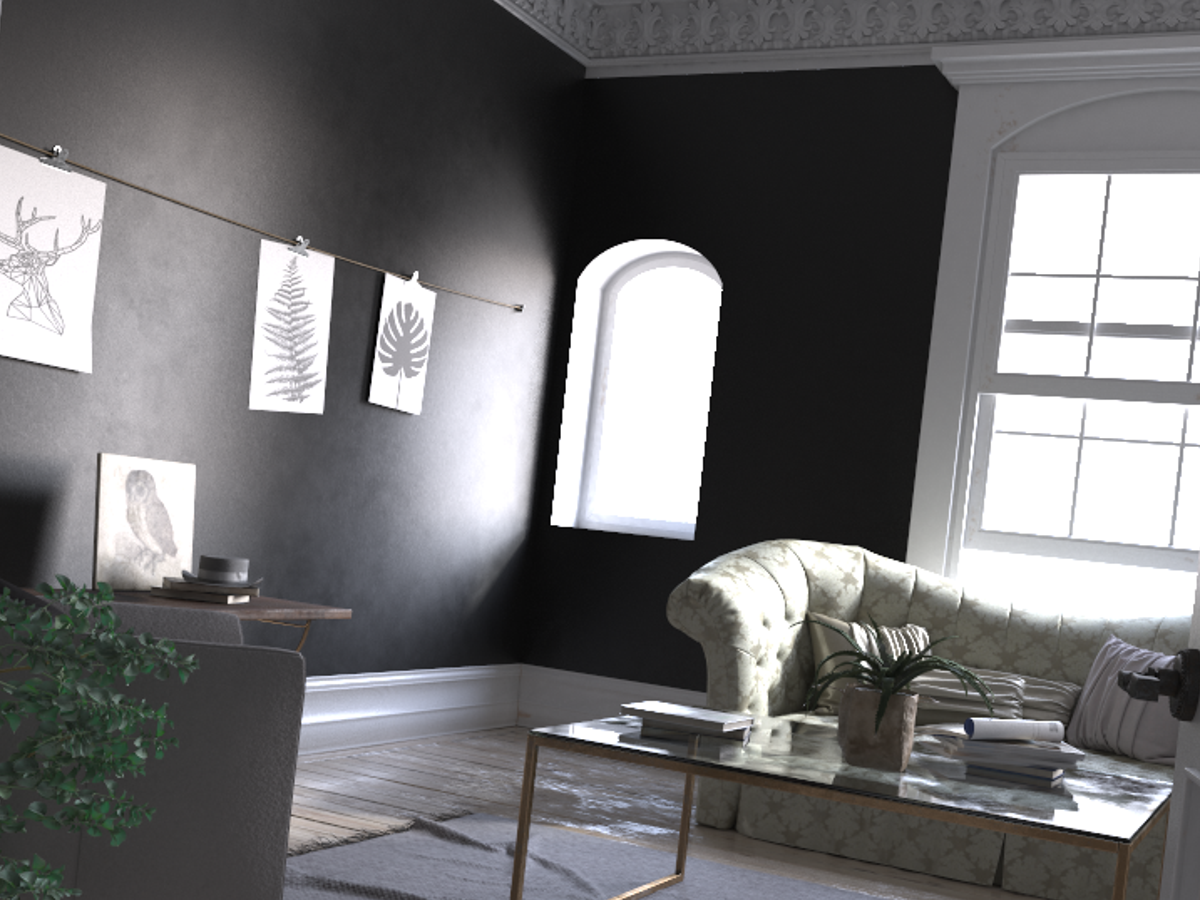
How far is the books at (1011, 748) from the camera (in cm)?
399.1
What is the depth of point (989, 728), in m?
3.96
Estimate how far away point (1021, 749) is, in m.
3.98
